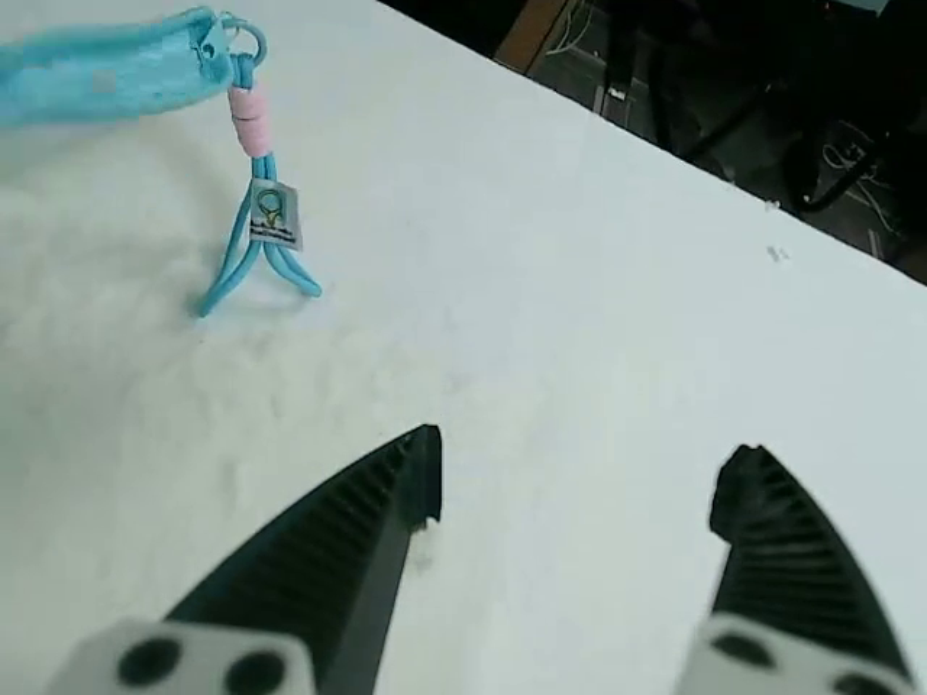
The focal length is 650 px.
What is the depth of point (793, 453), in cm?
43.9
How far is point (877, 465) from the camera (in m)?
0.464
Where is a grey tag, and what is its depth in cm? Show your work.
Position in the image: (275, 206)
Opposite edges: (275, 244), (278, 183)
Size in the image = sqrt((278 - 275)**2 + (244 - 183)**2) = 61 px
Real size ~ 3.1 cm
Distance from the camera = focal length * real size / size in the image = 650 * 3.1 / 61 = 33.0 cm
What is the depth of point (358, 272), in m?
0.375
